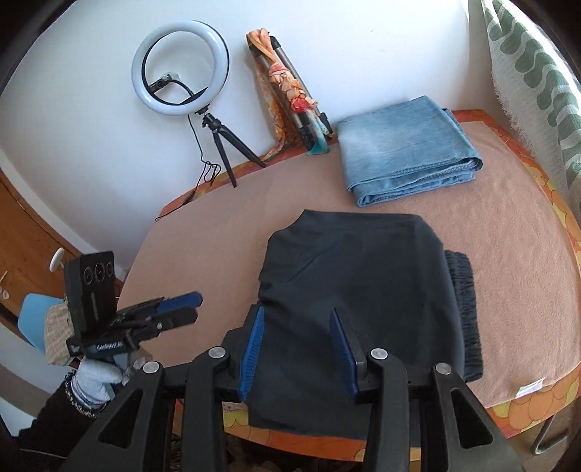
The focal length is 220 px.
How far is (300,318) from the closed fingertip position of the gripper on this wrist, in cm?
11.8

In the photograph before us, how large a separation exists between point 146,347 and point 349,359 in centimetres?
49.4

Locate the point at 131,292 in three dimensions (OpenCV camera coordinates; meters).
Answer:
(-0.504, 0.134, 0.560)

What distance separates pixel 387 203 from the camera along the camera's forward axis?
31.6 centimetres

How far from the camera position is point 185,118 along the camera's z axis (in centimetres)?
51.4

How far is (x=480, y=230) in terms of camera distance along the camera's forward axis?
0.220 m

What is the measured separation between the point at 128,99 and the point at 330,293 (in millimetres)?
777

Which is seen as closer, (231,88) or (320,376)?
(320,376)

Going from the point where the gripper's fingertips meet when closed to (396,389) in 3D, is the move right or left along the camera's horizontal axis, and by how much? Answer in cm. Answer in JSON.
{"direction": "right", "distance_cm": 3.2}

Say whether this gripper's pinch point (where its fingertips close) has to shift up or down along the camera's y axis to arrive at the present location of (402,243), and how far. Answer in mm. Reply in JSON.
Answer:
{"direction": "up", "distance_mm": 44}

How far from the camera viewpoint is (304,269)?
27.9 cm

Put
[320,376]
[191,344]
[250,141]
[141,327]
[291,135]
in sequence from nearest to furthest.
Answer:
[141,327], [320,376], [191,344], [291,135], [250,141]

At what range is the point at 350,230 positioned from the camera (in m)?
0.281

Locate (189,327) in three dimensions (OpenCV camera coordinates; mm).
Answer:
(-188, 140, 358)

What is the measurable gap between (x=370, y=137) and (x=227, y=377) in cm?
44.0

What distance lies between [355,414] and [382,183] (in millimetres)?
305

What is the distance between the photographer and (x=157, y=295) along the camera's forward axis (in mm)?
471

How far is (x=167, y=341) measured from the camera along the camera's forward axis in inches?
14.25

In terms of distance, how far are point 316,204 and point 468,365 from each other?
0.332 m

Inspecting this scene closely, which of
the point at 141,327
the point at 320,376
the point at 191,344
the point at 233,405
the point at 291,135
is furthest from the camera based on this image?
the point at 291,135

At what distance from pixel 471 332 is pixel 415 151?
0.949 ft

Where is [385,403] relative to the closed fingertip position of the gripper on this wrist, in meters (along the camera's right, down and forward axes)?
(0.027, 0.009, -0.079)

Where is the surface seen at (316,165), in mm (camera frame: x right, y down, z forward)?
(52, -181, 452)

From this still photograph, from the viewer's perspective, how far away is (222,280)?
0.385 metres

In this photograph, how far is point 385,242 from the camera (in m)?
0.240

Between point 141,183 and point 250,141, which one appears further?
point 141,183

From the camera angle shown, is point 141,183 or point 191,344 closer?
point 191,344
